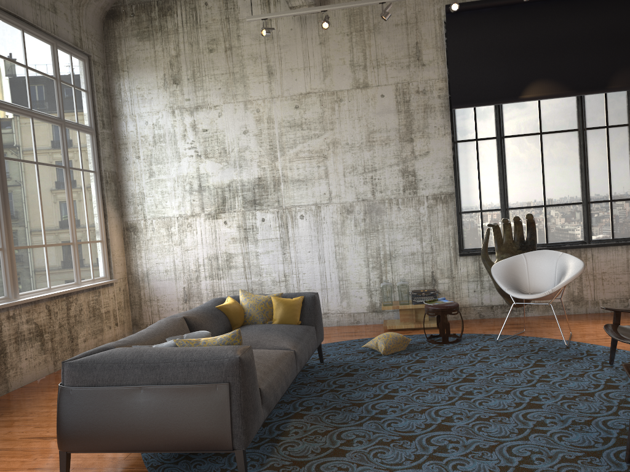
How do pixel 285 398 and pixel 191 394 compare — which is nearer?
pixel 191 394

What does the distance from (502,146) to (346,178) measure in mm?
2290

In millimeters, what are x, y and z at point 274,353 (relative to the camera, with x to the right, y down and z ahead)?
(-332, 825, 4491)

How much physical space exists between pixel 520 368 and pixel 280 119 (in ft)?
16.3

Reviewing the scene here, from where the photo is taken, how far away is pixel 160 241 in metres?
8.61

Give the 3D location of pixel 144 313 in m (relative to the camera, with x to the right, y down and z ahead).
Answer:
(-2.73, 0.95, 8.72)

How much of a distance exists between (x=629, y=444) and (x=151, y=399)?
287 centimetres

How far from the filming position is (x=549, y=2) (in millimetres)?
7532

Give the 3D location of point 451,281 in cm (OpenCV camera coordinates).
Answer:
(201, 41, 799)

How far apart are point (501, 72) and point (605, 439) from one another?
5.62 metres

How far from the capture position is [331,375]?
5.63 meters

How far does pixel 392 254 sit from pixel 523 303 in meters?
2.24

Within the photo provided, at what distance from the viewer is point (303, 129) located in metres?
8.16

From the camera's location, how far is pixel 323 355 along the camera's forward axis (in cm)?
650

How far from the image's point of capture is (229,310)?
559 cm

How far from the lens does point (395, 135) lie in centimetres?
797

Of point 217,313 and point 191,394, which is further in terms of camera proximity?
point 217,313

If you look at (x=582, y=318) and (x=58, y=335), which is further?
(x=582, y=318)

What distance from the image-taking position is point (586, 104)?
25.2ft

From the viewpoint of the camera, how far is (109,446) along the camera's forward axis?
340 centimetres

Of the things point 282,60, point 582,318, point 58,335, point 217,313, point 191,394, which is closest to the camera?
point 191,394

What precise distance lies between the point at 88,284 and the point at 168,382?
4847 mm

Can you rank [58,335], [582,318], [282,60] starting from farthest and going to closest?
[282,60]
[582,318]
[58,335]
